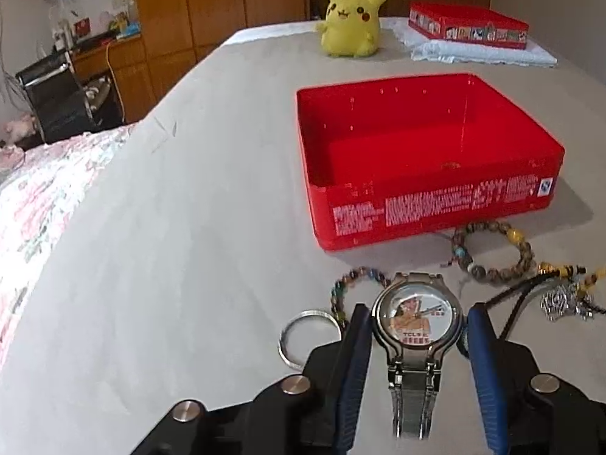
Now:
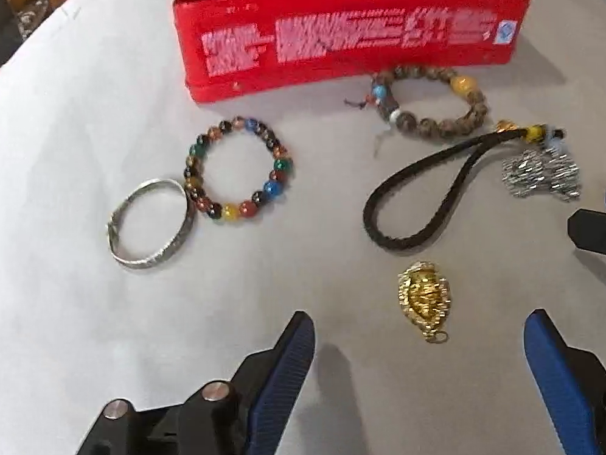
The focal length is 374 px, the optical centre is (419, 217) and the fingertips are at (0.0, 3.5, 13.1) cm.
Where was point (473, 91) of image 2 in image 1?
[523, 242]
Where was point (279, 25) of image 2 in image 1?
[388, 202]
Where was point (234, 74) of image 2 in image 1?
[355, 233]
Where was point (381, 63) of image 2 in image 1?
[458, 222]
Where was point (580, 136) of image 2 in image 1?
[599, 266]
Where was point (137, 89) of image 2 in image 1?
[260, 216]
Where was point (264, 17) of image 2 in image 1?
[377, 197]
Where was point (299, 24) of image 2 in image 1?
[401, 200]
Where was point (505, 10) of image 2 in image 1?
[544, 172]
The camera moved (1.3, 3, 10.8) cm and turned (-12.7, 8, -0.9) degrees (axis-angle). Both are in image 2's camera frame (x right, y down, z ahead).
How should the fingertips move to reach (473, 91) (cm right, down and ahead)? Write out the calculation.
Match in image 1: (523, 242)
Lens distortion: too large to triangulate
Depth by eye ≈ 22.7 cm
Right of the camera ≈ 3.5 cm
Down from the camera ≈ -8.0 cm
From the fingertips = (right, down, depth) - fingertips = (3.5, -8.0, 22.7) - (0.0, 3.5, 13.1) = (3.5, -11.5, 9.6) cm
Would the fingertips close on that exact spot? no
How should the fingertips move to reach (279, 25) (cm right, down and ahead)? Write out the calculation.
Match in image 1: (388, 202)
Lens distortion: too large to triangulate
Depth by eye ≈ 18.1 cm
Right of the camera ≈ -7.9 cm
Down from the camera ≈ -10.8 cm
From the fingertips = (right, down, depth) - fingertips = (-7.9, -10.8, 18.1) - (0.0, 3.5, 13.1) = (-7.9, -14.3, 5.0) cm
Would the fingertips close on that exact spot? no
